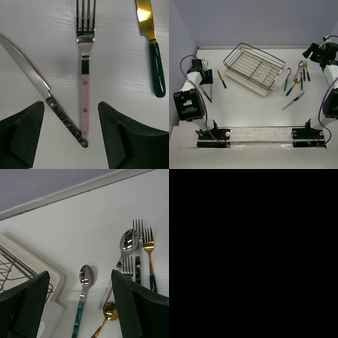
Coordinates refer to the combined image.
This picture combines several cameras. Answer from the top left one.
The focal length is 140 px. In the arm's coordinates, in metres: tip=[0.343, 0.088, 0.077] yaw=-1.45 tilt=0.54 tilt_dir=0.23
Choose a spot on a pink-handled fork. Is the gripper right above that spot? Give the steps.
Pink-handled fork: pixel (84, 88)
Where the gripper would land: (74, 83)
Error right in the image ≈ 0.014 m
Error up in the image ≈ -0.007 m
Image right, in the arm's axes = (cos(yaw), sin(yaw)) = (cos(-1.45), sin(-1.45)) = (0.121, -0.993)
Image up, in the arm's axes = (-sin(yaw), cos(yaw)) = (0.993, 0.121)
Move = error right × image right + error up × image up = 0.014 × (0.121, -0.993) + (-0.007) × (0.993, 0.121) = (-0.005, -0.015) m
New position = tip + move = (0.343, 0.088) + (-0.005, -0.015) = (0.338, 0.073) m
Distance to move = √((-0.005)² + (-0.015)²) = 0.016 m
Lined up (within 0.02 m)? 0.016 < 0.02, so yes
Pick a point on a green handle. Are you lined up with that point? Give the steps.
Green handle: pixel (151, 45)
Where the gripper would land: (74, 83)
Error right in the image ≈ 0.099 m
Error up in the image ≈ 0.054 m
Image right, in the arm's axes = (cos(yaw), sin(yaw)) = (cos(-1.45), sin(-1.45)) = (0.121, -0.993)
Image up, in the arm's axes = (-sin(yaw), cos(yaw)) = (0.993, 0.121)
Move = error right × image right + error up × image up = 0.099 × (0.121, -0.993) + 0.054 × (0.993, 0.121) = (0.066, -0.092) m
New position = tip + move = (0.343, 0.088) + (0.066, -0.092) = (0.409, -0.004) m
Distance to move = √(0.066² + (-0.092)²) = 0.113 m
Lined up (within 0.02 m)? 0.113 ≥ 0.02, so no
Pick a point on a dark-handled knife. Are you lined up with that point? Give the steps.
Dark-handled knife: pixel (38, 85)
Where the gripper would land: (74, 83)
Error right in the image ≈ -0.055 m
Error up in the image ≈ -0.002 m
Image right, in the arm's axes = (cos(yaw), sin(yaw)) = (cos(-1.45), sin(-1.45)) = (0.121, -0.993)
Image up, in the arm's axes = (-sin(yaw), cos(yaw)) = (0.993, 0.121)
Move = error right × image right + error up × image up = -0.055 × (0.121, -0.993) + (-0.002) × (0.993, 0.121) = (-0.009, 0.054) m
New position = tip + move = (0.343, 0.088) + (-0.009, 0.054) = (0.334, 0.142) m
Distance to move = √((-0.009)² + 0.054²) = 0.055 m
Lined up (within 0.02 m)? 0.055 ≥ 0.02, so no
